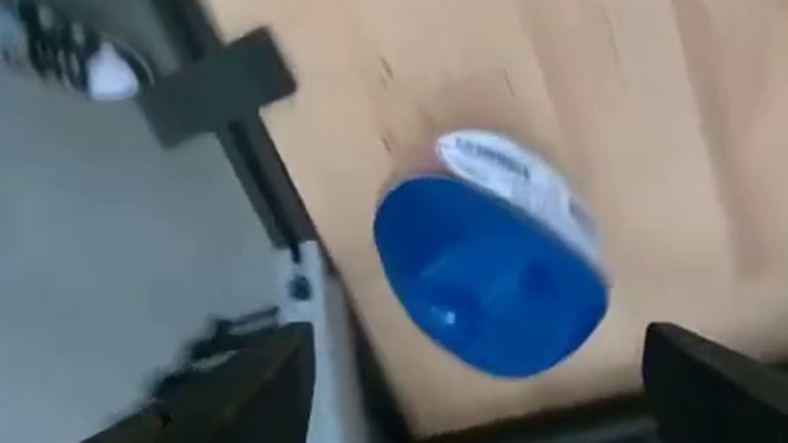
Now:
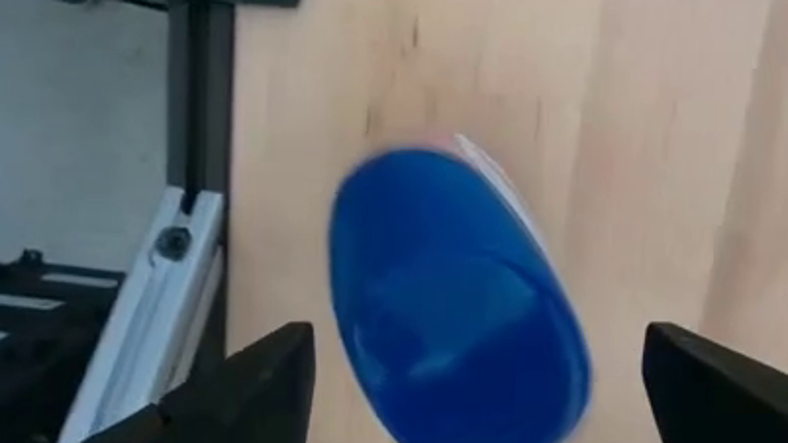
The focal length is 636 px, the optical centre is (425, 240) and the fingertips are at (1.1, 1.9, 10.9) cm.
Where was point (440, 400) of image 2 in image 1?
[493, 326]
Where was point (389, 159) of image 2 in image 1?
[401, 192]
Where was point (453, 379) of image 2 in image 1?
[497, 312]
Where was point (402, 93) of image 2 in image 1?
[399, 113]
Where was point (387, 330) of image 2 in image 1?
[437, 296]
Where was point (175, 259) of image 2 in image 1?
[306, 299]
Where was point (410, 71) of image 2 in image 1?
[396, 94]
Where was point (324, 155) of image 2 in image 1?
[367, 180]
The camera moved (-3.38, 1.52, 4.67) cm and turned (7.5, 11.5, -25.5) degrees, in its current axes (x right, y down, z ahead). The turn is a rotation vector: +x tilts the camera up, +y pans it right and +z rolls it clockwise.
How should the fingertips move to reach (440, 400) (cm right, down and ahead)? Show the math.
In image 1: (493, 326)
Lens distortion: small
Corrected for the turn = (493, 326) rotated by (-7.5, -11.5, 25.5) degrees = (305, 404)
Disparity in x = 305 - 440 = -135 px
Pixels from centre = 305 - 425 = -120 px
Depth = (focal length × move right - pixels from centre × move ahead) / disparity = (636 × (-3.38) - (-120) × 4.67) / (-135) = (-2149.68 - (-560.4)) / (-135) = -1589.28 / (-135) = 11.8 cm
Right of the camera = (x - centre x) × depth / focal length = (440 - 425) × 11.8 / 636 = 0.3 cm
Down from the camera = (y - centre y) × depth / focal length = (400 - 240) × 11.8 / 636 = 3.0 cm
Offset = (right, down, depth) - fingertips = (0.3, 3.0, 11.8) - (1.1, 1.9, 10.9) = (-0.8, 1.1, 0.9) cm
Would the fingertips close on that exact spot? maybe
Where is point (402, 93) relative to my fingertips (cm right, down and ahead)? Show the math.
In image 1: (399, 113)
Lens distortion: small
Corrected for the turn = (399, 113) rotated by (-7.5, -11.5, 25.5) degrees = (314, 167)
Disparity in x = 314 - 402 = -88 px
Pixels from centre = 314 - 425 = -111 px
Depth = (focal length × move right - pixels from centre × move ahead) / disparity = (636 × (-3.38) - (-111) × 4.67) / (-88) = (-2149.68 - (-518.37)) / (-88) = -1631.31 / (-88) = 18.5 cm
Right of the camera = (x - centre x) × depth / focal length = (402 - 425) × 18.5 / 636 = -0.7 cm
Down from the camera = (y - centre y) × depth / focal length = (93 - 240) × 18.5 / 636 = -4.3 cm
Offset = (right, down, depth) - fingertips = (-0.7, -4.3, 18.5) - (1.1, 1.9, 10.9) = (-1.8, -6.2, 7.6) cm
Would the fingertips close on that exact spot? no
